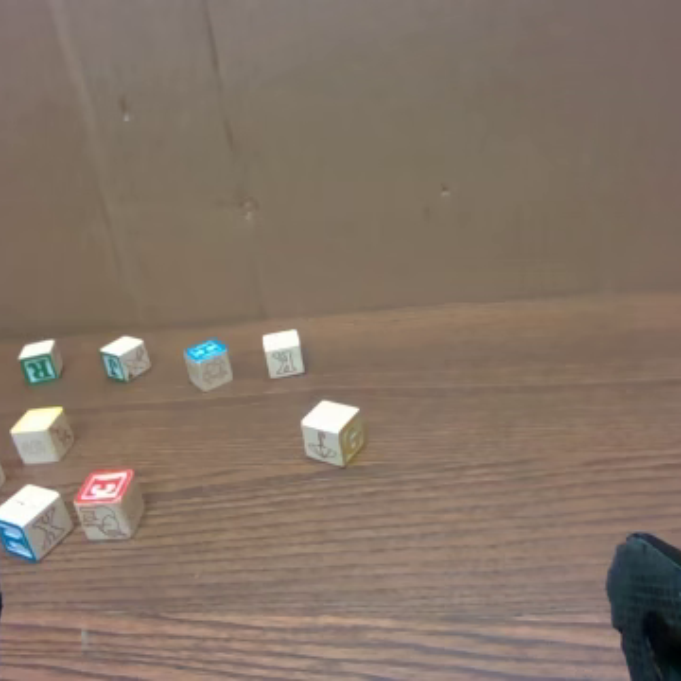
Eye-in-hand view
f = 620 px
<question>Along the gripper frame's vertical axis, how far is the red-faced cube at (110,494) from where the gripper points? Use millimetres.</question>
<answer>The up/down offset of the red-faced cube at (110,494) from the tool axis, in the end effector's frame, is 168 mm down.</answer>
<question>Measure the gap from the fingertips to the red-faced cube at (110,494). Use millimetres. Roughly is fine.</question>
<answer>My estimate: 307 mm.</answer>
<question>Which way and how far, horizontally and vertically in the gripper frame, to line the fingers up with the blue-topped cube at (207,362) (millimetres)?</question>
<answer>The gripper should go 97 mm to the left and 164 mm down.</answer>
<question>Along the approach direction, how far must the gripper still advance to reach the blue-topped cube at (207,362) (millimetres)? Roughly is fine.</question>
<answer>393 mm or so.</answer>
